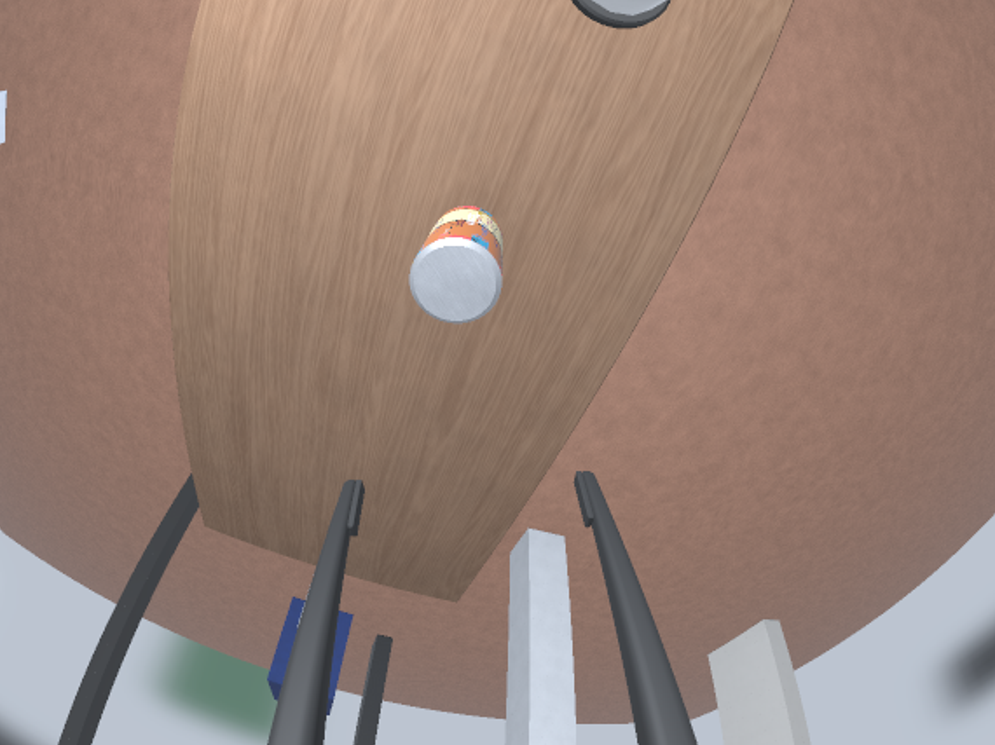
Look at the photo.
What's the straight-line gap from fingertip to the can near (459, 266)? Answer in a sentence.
Measured at the fingertips, my distance to the can near (459, 266) is 19cm.
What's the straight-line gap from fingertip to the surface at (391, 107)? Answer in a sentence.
Measured at the fingertips, my distance to the surface at (391, 107) is 35cm.
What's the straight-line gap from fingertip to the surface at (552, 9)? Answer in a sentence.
Measured at the fingertips, my distance to the surface at (552, 9) is 38cm.
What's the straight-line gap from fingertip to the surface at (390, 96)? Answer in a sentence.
Measured at the fingertips, my distance to the surface at (390, 96) is 35cm.
